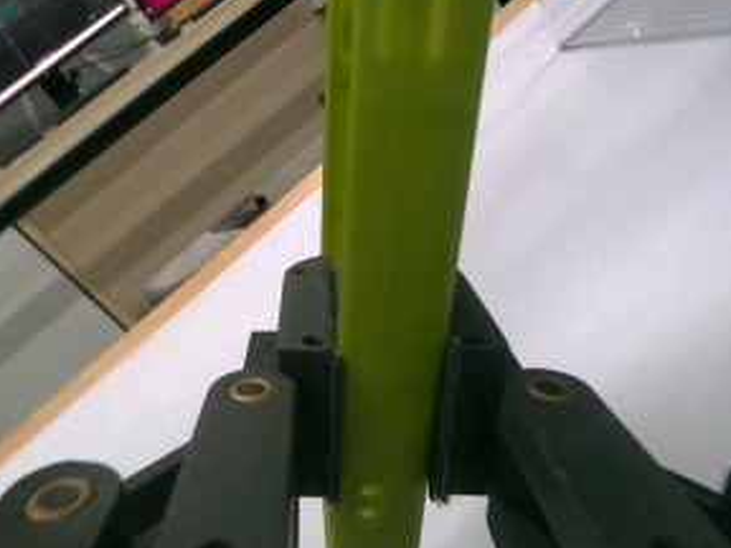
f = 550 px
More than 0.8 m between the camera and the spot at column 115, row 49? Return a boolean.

True

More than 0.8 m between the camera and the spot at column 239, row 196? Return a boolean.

True

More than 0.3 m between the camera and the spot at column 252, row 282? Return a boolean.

True

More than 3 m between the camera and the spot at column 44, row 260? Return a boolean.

False

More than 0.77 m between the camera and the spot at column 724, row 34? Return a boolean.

False

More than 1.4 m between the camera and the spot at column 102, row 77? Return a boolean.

True

